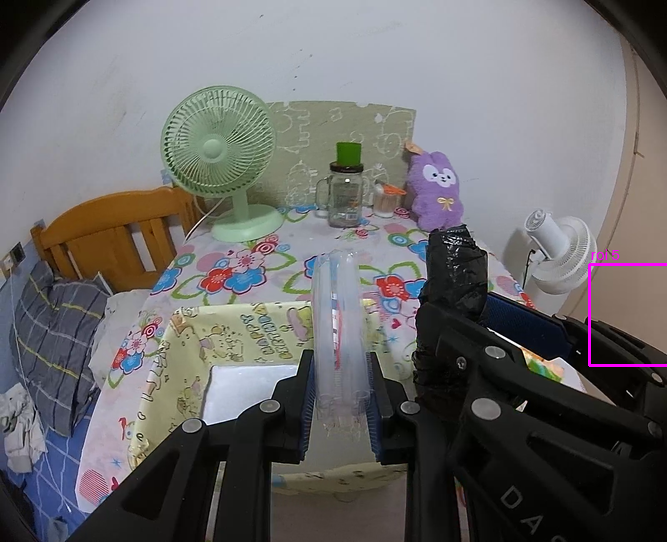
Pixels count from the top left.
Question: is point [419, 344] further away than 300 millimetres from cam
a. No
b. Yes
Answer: a

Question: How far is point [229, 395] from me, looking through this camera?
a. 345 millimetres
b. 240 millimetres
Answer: b

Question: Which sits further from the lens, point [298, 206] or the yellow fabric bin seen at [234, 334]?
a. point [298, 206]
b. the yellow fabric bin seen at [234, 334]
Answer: a

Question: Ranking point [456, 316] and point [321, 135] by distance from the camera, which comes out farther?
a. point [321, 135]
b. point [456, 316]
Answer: a

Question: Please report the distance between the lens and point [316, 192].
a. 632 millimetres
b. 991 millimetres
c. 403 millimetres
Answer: a

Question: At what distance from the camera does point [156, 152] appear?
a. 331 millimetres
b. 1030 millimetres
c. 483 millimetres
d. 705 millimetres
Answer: c

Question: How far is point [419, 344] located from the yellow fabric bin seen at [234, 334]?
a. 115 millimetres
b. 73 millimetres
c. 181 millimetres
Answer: c

